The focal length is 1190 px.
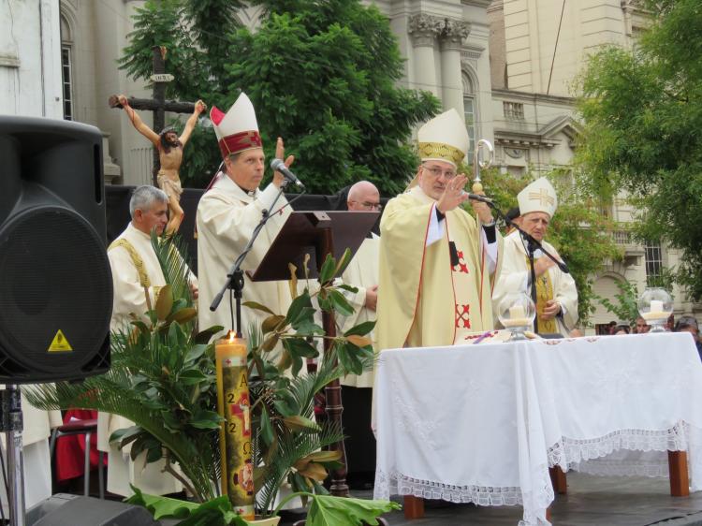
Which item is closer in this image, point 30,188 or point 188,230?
point 30,188

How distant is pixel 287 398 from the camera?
17.1ft

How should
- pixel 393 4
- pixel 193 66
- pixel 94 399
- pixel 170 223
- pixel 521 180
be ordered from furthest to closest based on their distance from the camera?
pixel 393 4, pixel 521 180, pixel 193 66, pixel 170 223, pixel 94 399

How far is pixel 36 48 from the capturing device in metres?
11.9

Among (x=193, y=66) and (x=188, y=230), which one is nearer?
(x=188, y=230)

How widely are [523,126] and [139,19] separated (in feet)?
56.2

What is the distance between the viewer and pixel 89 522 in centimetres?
399

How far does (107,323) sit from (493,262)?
4031 mm

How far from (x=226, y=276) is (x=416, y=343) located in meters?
1.24

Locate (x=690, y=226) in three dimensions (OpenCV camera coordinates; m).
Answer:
(5.67, -0.62, 19.83)

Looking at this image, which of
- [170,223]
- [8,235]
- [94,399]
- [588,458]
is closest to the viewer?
[8,235]

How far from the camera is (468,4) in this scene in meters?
35.4

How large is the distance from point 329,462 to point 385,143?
1776 cm

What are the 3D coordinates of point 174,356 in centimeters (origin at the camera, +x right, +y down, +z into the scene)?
(-72, 38, 482)

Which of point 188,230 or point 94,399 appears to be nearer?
point 94,399

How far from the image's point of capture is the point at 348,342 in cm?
527

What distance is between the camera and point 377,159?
22.5m

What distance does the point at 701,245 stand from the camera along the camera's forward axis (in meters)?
20.5

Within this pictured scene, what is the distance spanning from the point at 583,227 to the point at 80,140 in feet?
85.9

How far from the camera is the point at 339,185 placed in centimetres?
2145

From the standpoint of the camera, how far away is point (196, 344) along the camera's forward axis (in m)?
5.07

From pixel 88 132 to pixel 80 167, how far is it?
0.46ft

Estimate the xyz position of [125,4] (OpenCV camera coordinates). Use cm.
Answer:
(-493, -567, 2597)
